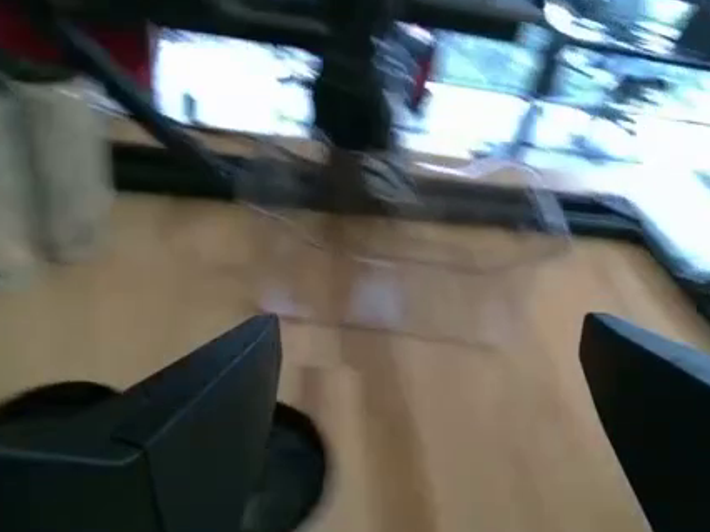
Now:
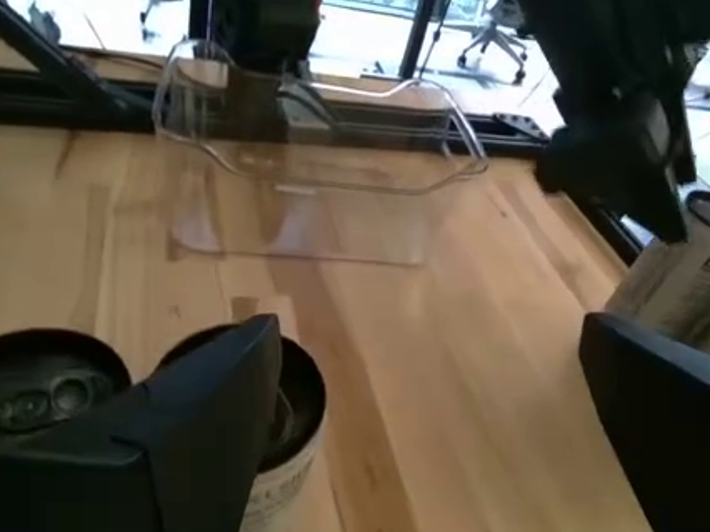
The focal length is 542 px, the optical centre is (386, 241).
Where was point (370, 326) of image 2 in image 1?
[433, 406]
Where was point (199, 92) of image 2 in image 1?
[293, 167]
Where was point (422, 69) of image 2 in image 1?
[530, 145]
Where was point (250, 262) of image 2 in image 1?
[323, 331]
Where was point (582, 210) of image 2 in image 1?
[684, 299]
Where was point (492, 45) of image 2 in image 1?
[604, 123]
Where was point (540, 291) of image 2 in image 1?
hidden
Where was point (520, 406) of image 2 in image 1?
[591, 514]
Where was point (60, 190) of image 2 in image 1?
[162, 251]
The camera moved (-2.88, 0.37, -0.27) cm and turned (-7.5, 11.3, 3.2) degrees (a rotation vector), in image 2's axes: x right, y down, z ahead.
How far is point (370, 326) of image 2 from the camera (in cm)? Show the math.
Same point in image 1: (433, 406)
Lens distortion: small
Corrected for the turn = (433, 406) rotated by (7.5, -11.3, -3.2) degrees = (333, 331)
Parallax in x = 333 − 370 = -37 px
Pixels from centre = 333 − 386 = -53 px
Depth = (focal length × move right − pixels from centre × move ahead) / parallax = (542 × (-2.88) − (-53) × (-0.27)) / (-37) = (-1560.96 − 14.31) / (-37) = -1575.27 / (-37) = 42.6 cm
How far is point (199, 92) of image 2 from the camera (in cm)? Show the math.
Same point in image 1: (293, 167)
Lens distortion: small
Corrected for the turn = (293, 167) rotated by (7.5, -11.3, -3.2) degrees = (167, 95)
Parallax in x = 167 − 199 = -32 px
Pixels from centre = 167 − 386 = -219 px
Depth = (focal length × move right − pixels from centre × move ahead) / parallax = (542 × (-2.88) − (-219) × (-0.27)) / (-32) = (-1560.96 − 59.13) / (-32) = -1620.09 / (-32) = 50.6 cm
